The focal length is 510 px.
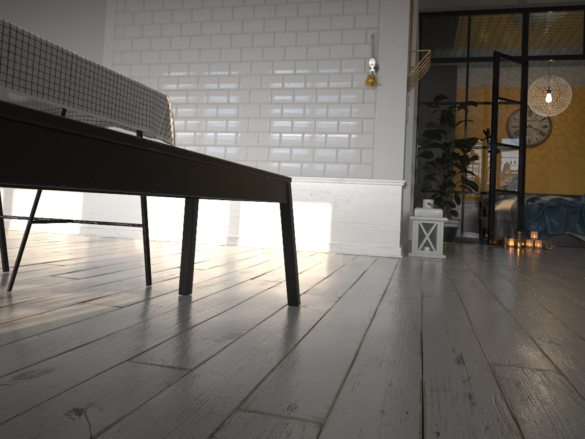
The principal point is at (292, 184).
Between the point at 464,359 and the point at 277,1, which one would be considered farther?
the point at 277,1

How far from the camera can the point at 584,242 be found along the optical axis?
6533mm

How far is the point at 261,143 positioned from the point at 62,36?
2256 mm

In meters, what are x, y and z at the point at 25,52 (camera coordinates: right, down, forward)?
(-0.70, -0.35, 1.33)

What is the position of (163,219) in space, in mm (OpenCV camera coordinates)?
(-1123, 304, 4408)

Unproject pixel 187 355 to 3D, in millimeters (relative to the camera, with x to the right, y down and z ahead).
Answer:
(-243, 394, 1170)

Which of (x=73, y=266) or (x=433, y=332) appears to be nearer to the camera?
(x=433, y=332)

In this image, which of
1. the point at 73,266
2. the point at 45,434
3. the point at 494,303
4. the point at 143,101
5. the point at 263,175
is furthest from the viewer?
the point at 73,266

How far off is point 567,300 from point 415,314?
911 millimetres

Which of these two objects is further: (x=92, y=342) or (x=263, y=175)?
(x=263, y=175)

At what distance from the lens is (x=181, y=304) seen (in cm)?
174

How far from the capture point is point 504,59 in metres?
6.10

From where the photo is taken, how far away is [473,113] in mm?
6480

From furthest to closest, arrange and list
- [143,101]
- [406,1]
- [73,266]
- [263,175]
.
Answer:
[406,1]
[73,266]
[143,101]
[263,175]

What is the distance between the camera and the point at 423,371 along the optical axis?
1.14m

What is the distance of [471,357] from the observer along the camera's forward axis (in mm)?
1268

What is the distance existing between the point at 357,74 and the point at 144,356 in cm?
326

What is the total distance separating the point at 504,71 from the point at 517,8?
0.96m

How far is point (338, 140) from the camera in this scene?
13.2 feet

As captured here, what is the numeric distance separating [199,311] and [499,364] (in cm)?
91

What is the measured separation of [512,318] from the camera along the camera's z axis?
178 cm

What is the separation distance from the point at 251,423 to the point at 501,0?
6545mm

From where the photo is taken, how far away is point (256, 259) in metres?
3.29
